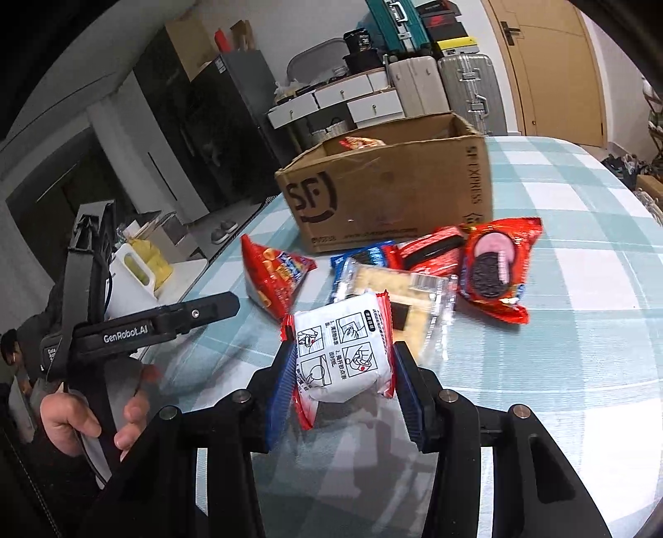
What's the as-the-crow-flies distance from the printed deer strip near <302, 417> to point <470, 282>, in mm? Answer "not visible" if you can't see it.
not visible
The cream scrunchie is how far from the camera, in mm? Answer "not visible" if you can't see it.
not visible
Give the pixel coordinates of the white snack packet. Answer "not visible" if you can't see it.
<342, 356>
What is the depth value of point <496, 250>, in mm?
145 millimeters.
Farther one, point <147, 214> or point <320, 419>?
Point <147, 214>.
